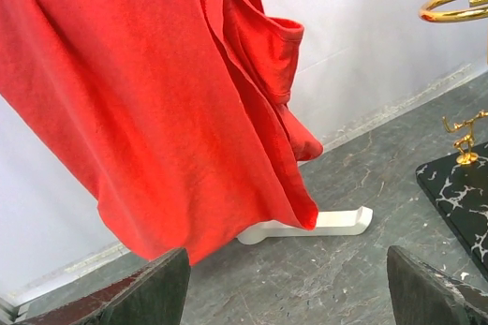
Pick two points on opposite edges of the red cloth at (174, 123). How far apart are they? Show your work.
True size ≈ 29.0 cm
Endpoints: (27, 123), (299, 123)
Size in the image = 299 - 27 = 272 px
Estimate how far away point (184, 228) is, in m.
0.429
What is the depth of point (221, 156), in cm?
39.2
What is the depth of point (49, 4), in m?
0.306
